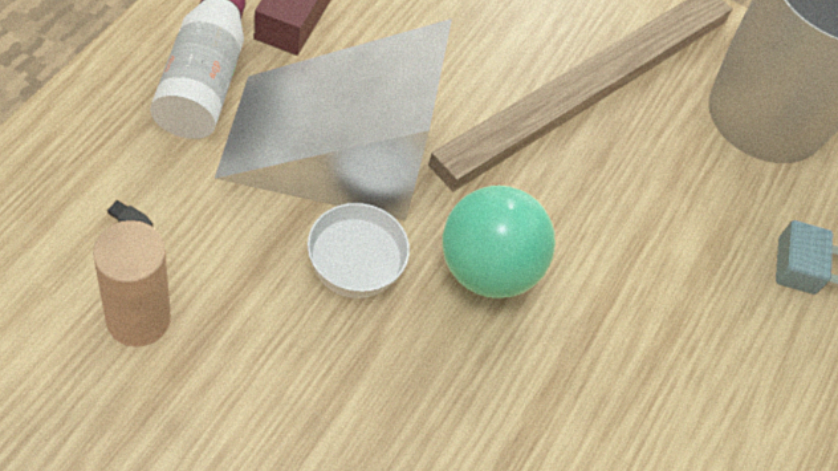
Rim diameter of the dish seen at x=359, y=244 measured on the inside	6cm
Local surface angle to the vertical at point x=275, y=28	0 deg
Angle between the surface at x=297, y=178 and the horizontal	90 deg
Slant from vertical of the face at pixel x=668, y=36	90 deg
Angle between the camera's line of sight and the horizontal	57 deg
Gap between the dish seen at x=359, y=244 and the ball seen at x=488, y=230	2cm
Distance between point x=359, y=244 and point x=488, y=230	9cm
